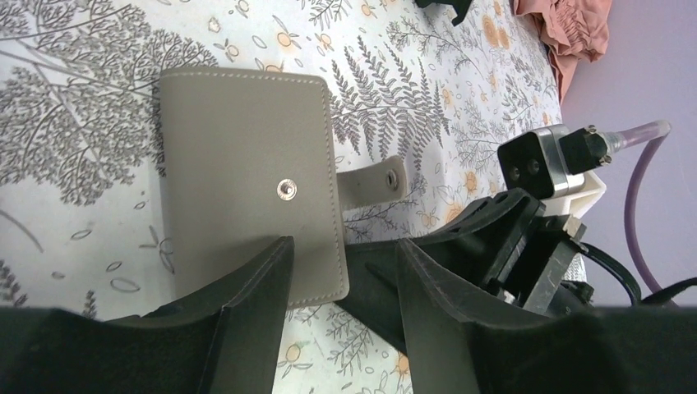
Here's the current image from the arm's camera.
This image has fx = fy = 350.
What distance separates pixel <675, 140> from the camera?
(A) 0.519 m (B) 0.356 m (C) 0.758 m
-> (A) 0.519 m
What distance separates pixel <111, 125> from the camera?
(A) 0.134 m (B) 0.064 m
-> (A) 0.134 m
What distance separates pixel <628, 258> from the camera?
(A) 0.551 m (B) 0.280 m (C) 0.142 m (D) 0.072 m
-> (A) 0.551 m
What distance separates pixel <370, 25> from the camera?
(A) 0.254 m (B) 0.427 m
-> (A) 0.254 m
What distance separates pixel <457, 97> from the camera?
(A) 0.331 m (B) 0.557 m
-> (A) 0.331 m
